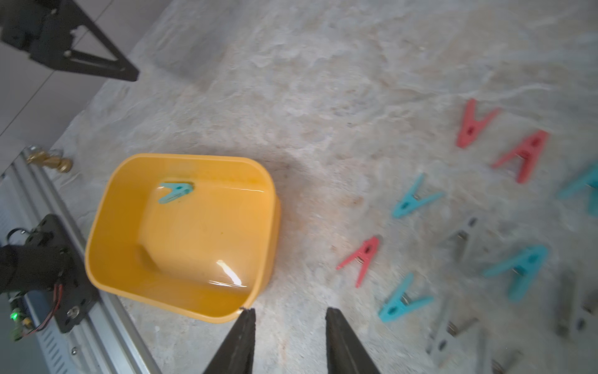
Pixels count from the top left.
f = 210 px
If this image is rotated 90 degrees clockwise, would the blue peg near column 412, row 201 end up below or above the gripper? below
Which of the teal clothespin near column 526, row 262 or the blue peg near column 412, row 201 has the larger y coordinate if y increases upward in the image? the blue peg
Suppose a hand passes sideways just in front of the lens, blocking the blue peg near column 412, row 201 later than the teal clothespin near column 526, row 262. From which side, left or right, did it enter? right
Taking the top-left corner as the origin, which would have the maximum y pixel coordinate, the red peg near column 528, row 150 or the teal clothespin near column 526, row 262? the teal clothespin
